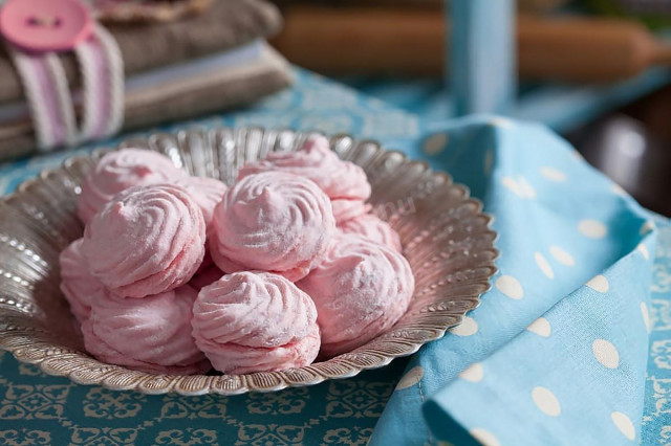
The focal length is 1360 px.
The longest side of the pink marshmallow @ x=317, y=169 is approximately 0.056 m.
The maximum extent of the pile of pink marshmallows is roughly 0.140 m.
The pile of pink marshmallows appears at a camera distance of 0.565 m.
